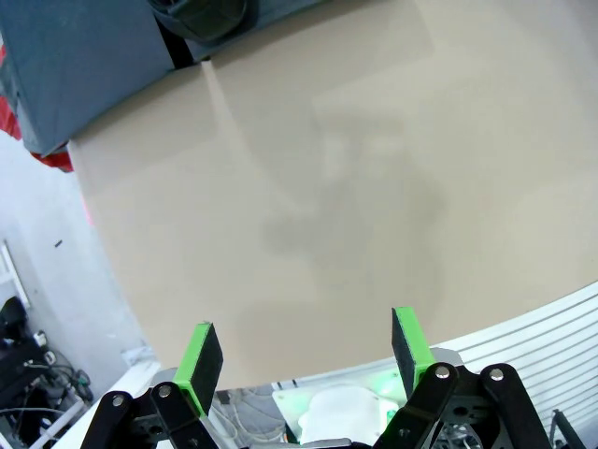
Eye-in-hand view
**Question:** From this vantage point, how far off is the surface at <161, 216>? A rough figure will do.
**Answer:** Approximately 38 cm

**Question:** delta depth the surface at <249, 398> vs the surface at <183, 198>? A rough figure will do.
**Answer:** Approximately 115 cm

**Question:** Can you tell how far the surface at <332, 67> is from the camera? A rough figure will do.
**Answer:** Approximately 31 cm

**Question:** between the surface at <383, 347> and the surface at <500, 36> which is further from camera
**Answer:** The surface at <383, 347>

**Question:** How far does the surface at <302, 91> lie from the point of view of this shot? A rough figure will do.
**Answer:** Approximately 32 cm

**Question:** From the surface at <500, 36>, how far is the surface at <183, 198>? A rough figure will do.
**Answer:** Approximately 39 cm

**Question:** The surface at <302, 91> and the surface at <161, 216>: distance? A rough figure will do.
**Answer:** Approximately 22 cm

